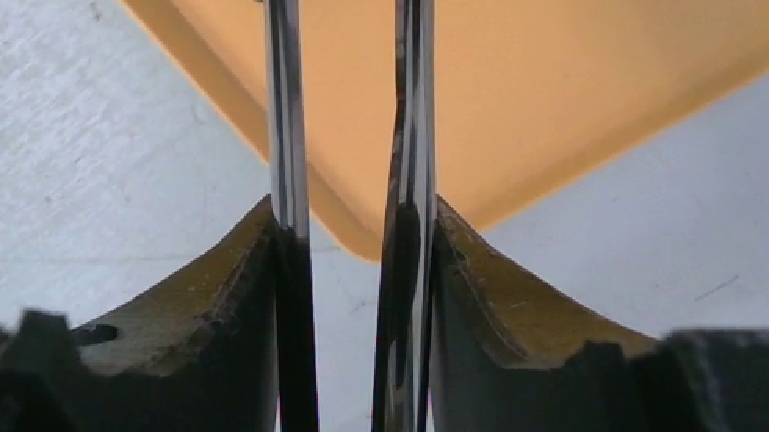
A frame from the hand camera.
How far to go forward till I'm level with the yellow board near (608, 27)? Tell me briefly.
Answer:
I'd say 0.120 m.
How far must I translate sideways so my jaws align with the yellow board near (608, 27)? Tell me briefly.
Answer:
0.103 m right, approximately.
